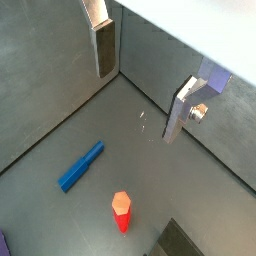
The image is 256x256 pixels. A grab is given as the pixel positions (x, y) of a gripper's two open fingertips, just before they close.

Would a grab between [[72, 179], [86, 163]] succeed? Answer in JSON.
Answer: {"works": false, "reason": "too_narrow"}

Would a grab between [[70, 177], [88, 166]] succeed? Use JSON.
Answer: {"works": false, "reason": "too_narrow"}

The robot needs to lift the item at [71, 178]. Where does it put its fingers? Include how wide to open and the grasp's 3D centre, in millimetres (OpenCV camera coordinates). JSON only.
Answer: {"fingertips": [[77, 155], [91, 179]], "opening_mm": 51, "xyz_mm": [-81, 56, 310]}

